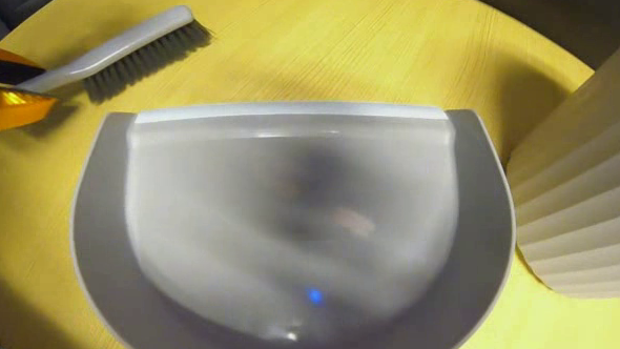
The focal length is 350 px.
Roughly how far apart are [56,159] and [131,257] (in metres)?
0.207

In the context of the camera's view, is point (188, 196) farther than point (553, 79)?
No

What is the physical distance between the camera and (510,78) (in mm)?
343

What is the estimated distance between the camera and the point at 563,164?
0.574ft

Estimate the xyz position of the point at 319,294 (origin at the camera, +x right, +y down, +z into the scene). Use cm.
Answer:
(0.5, 6.2, 14.5)

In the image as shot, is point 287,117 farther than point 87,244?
Yes

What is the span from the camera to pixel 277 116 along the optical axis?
167 mm

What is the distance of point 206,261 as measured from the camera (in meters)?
0.149

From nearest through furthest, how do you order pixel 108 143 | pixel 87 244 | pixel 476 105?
pixel 87 244, pixel 108 143, pixel 476 105

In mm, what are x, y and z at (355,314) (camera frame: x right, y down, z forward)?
(22, 72, 141)

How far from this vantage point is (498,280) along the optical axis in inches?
4.58

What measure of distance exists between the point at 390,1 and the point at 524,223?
35.9 cm

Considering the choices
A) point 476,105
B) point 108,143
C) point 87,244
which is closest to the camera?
point 87,244

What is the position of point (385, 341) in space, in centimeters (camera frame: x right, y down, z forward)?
(3.4, 8.1, 12.8)

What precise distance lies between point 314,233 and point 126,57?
268 mm

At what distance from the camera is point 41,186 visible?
0.805 feet

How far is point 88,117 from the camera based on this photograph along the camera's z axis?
0.282 meters

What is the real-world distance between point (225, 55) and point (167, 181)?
0.218 m

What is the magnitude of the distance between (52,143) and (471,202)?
1.188 feet

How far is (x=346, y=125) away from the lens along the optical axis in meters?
0.170

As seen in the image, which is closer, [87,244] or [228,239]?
[87,244]

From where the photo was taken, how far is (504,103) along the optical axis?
1.048 feet
